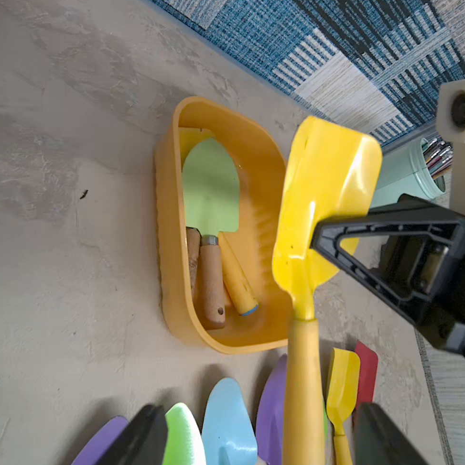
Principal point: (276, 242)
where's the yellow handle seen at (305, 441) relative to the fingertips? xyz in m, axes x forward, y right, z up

[0.073, 0.022, -0.050]

